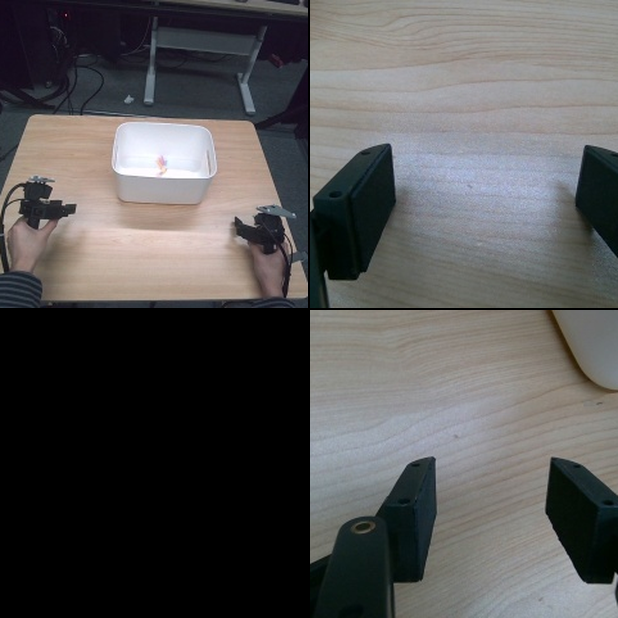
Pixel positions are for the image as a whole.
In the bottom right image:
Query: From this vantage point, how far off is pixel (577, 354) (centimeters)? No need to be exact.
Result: Approximately 21 centimeters
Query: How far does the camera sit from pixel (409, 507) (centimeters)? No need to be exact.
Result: Approximately 7 centimeters
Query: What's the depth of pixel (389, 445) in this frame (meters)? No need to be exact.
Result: Approximately 0.16 meters
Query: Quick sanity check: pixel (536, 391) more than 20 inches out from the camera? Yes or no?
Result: No
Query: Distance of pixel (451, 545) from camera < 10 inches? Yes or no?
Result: Yes
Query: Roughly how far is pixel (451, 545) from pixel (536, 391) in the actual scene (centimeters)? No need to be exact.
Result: Approximately 12 centimeters
